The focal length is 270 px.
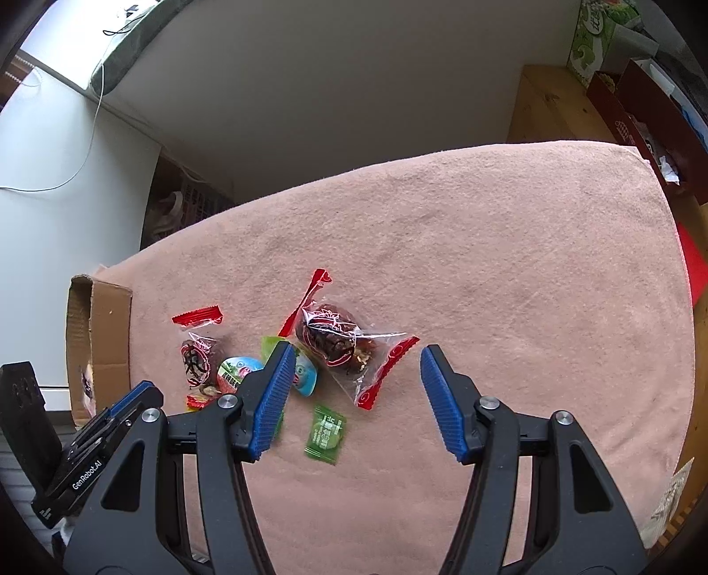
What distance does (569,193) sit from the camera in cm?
14.3

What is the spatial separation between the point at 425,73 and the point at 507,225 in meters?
0.542

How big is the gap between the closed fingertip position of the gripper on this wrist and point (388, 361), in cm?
2.8

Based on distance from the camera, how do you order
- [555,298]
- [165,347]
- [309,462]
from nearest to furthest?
[555,298] < [309,462] < [165,347]

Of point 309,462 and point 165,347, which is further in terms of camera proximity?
point 165,347

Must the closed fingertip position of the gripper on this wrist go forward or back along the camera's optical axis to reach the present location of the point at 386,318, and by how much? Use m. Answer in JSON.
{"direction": "forward", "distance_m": 0.041}

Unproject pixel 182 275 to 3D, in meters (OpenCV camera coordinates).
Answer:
(-0.173, -0.004, 0.234)

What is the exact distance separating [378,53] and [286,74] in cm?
19.8

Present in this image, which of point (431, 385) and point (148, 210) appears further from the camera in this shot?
point (148, 210)

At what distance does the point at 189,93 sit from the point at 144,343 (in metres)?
0.534

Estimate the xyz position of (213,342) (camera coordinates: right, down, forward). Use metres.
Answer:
(-0.110, 0.048, 0.188)

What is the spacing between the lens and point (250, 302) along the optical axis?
0.664 feet

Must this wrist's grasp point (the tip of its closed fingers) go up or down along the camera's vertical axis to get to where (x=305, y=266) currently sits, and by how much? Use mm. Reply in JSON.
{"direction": "up", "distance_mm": 46}

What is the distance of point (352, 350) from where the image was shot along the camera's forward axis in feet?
0.469

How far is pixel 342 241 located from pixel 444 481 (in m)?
0.181

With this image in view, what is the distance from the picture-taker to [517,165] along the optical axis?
158 millimetres

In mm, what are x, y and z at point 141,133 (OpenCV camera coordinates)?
(-561, -383, 471)

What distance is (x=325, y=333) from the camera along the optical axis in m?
0.146

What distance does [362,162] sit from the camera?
0.817 meters

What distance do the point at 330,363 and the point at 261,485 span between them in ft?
0.486

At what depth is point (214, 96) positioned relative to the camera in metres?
0.454

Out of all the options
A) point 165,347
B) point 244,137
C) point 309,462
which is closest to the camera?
point 309,462

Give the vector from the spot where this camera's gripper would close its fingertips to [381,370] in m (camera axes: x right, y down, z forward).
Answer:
(0.014, 0.016, 0.022)

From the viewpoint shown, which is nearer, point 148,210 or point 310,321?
point 310,321

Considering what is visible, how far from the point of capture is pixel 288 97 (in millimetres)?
513

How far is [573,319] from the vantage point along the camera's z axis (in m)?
0.132

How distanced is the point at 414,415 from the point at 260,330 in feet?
0.411
